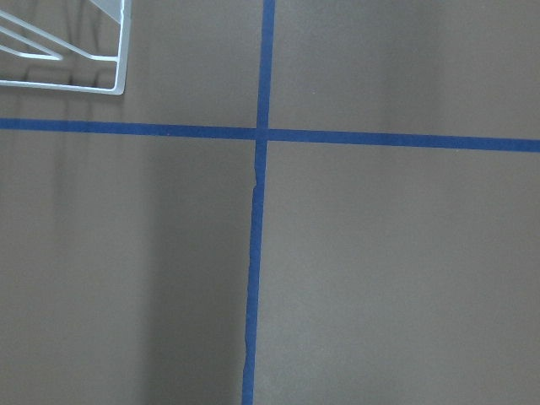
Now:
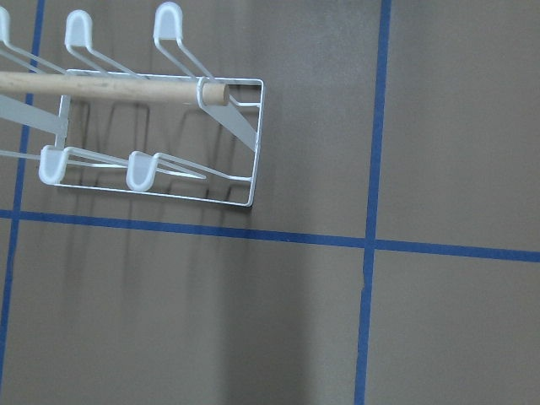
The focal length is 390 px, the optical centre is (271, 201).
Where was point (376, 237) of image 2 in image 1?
[269, 127]
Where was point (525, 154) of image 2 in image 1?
[438, 21]
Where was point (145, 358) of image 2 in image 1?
[12, 277]
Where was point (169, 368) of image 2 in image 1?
[40, 286]
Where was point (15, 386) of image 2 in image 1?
out of view
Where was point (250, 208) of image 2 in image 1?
[121, 97]
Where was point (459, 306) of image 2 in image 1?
[360, 201]
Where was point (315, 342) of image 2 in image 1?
[202, 250]
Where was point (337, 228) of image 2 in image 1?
[224, 117]
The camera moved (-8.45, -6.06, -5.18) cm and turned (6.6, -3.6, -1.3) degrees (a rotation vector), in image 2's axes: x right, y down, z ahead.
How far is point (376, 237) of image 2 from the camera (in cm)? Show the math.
Match in image 1: (269, 127)
Lens distortion: small
With the camera's turn undone = (269, 127) rotated by (-6.6, 3.6, 1.3) degrees = (295, 173)
Shift in x = 295 - 376 = -81 px
Pixels from centre = 295 - 271 = 24 px
Depth = (focal length × move right - pixels from centre × move ahead) / shift = (390 × (-8.45) - 24 × (-5.18)) / (-81) = (-3295.5 - (-124.32)) / (-81) = -3171.18 / (-81) = 39.2 cm
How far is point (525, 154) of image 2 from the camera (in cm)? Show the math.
Match in image 1: (438, 21)
Lens distortion: small
With the camera's turn undone = (438, 21) rotated by (-6.6, 3.6, 1.3) degrees = (463, 73)
Shift in y = 73 - 154 = -81 px
Pixels from centre = 73 - 201 = -128 px
Depth = (focal length × move down - pixels from centre × move ahead) / shift = (390 × (-6.06) - (-128) × (-5.18)) / (-81) = (-2363.4 - 663.04) / (-81) = -3026.44 / (-81) = 37.4 cm
